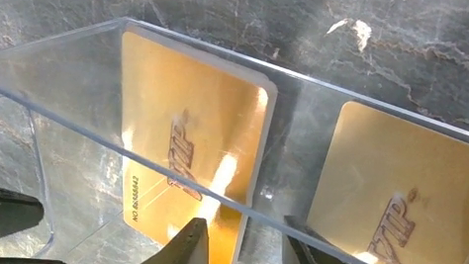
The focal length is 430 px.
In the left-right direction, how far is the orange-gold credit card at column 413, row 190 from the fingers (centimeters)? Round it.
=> Right: 5 cm.
